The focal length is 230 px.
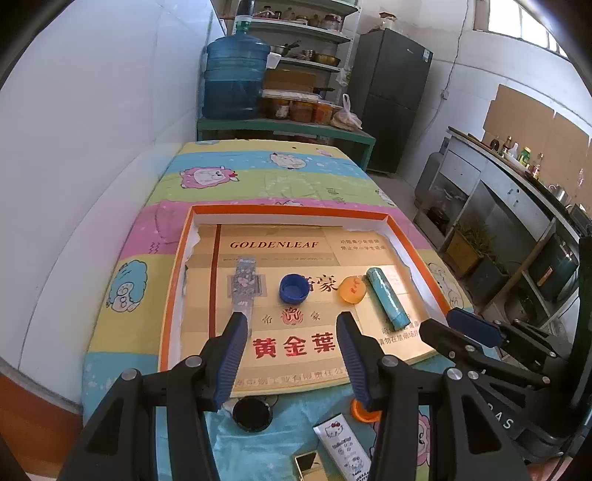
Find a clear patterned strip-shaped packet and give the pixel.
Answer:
(242, 283)

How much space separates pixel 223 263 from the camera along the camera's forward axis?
0.247 meters

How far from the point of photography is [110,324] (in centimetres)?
16.9

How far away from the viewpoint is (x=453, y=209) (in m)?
1.217

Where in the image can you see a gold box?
(309, 464)

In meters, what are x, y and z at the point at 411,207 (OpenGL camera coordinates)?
(0.988, 0.427, -1.683)

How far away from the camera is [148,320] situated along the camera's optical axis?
0.185 m

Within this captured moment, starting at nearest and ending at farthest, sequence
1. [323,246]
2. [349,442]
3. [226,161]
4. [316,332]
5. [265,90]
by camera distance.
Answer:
[349,442], [316,332], [323,246], [226,161], [265,90]

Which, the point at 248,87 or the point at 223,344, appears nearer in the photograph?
the point at 223,344

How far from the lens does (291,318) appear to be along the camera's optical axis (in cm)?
21.8

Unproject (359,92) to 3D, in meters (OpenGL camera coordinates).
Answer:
(0.579, 1.448, -1.529)

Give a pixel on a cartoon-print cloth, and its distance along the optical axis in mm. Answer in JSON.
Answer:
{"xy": [259, 174], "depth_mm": 438}

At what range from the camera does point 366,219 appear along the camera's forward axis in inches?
13.39

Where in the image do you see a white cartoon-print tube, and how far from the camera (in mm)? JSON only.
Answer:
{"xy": [342, 450], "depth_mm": 126}

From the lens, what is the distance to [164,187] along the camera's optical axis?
14.35 inches

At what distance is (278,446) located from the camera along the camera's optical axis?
0.131 m

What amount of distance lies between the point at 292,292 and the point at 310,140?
1570 mm

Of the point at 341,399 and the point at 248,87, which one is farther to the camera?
the point at 248,87

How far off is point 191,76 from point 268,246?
687mm

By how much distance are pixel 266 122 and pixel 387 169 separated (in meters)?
1.687

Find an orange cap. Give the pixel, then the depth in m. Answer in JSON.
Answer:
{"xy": [352, 291], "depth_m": 0.236}

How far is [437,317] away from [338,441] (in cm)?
19.0

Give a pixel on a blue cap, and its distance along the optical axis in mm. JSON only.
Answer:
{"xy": [294, 289], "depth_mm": 235}
